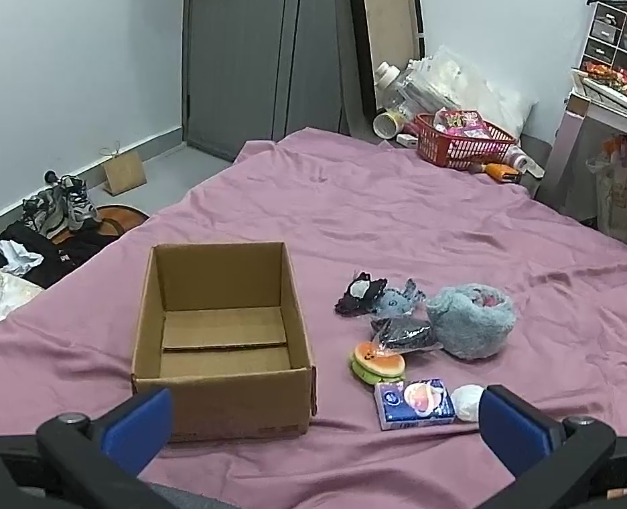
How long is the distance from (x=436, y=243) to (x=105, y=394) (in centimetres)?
48.9

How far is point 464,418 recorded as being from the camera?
44.1 cm

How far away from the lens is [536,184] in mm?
1022

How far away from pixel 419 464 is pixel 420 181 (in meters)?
0.56

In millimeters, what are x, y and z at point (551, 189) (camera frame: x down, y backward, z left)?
(-146, -1005, -522)

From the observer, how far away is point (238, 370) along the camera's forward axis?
1.654 ft

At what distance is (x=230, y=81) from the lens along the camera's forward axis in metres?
1.72

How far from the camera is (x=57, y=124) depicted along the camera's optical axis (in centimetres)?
140.0

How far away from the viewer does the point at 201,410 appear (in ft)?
1.31

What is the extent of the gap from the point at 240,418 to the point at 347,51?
86.5 cm

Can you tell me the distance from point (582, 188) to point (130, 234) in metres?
1.13

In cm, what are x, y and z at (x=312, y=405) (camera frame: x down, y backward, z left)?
(13.3, -42.9, 0.1)

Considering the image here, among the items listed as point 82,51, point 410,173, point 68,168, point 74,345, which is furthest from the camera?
point 68,168

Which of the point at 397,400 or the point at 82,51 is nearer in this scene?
the point at 397,400

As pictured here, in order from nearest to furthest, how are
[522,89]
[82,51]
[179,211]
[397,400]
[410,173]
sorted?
1. [397,400]
2. [179,211]
3. [410,173]
4. [522,89]
5. [82,51]

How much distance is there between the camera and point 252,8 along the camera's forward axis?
5.003 ft

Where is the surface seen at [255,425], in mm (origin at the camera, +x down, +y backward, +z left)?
(150, -421, 52)

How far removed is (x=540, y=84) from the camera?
1.17 m

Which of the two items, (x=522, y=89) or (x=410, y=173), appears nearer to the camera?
(x=410, y=173)

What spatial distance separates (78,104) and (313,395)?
141.2 centimetres

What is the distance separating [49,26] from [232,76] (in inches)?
27.12

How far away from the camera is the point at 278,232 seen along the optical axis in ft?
2.33
